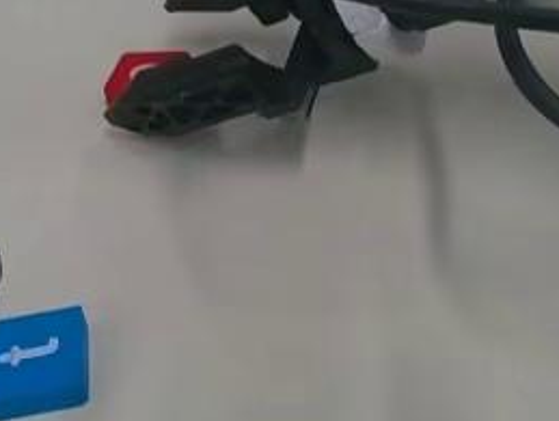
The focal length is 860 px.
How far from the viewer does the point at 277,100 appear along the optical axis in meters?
0.314

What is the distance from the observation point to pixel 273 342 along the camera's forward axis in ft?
0.833

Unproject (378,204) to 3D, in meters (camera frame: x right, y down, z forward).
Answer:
(0.034, -0.002, 0.300)

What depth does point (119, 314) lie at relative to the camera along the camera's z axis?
26.8cm

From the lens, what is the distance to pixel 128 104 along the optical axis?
337 mm

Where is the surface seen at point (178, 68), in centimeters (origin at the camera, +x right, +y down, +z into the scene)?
(-4.0, -5.6, 32.9)

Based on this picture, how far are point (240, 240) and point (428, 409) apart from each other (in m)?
0.092

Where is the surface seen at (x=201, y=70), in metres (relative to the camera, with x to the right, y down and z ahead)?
(-0.030, -0.053, 0.321)

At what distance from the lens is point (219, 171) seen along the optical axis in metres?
0.325

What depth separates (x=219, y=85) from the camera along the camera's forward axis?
31.6cm

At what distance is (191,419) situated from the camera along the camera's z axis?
0.766ft

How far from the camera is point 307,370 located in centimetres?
24.4

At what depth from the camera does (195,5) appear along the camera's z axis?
36.0 centimetres

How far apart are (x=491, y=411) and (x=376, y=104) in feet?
0.510
